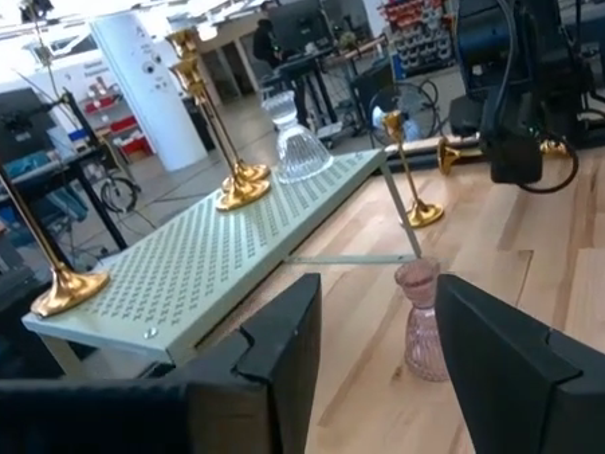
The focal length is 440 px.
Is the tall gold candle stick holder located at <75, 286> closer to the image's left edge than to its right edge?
yes
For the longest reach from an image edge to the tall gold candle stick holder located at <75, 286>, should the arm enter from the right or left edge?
right
